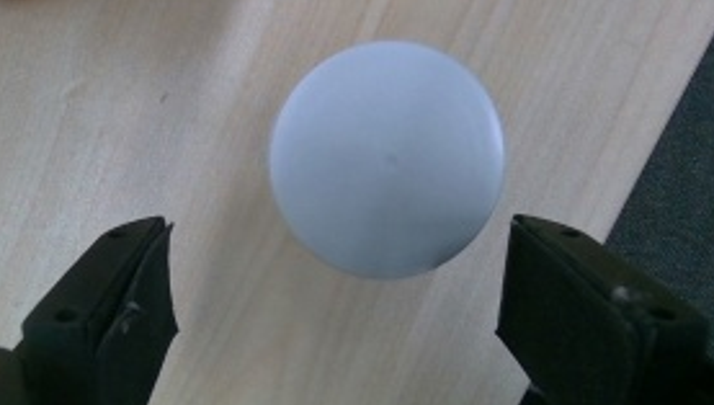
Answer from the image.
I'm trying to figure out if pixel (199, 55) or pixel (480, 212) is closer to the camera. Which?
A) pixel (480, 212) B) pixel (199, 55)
A) pixel (480, 212)
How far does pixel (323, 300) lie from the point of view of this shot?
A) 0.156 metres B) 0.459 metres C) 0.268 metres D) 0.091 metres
A) 0.156 metres
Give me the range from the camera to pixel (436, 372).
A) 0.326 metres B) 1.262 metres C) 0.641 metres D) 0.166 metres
D) 0.166 metres
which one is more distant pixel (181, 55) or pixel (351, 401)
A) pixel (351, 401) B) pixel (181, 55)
A) pixel (351, 401)
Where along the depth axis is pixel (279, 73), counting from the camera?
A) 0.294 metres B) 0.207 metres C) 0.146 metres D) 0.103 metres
C) 0.146 metres
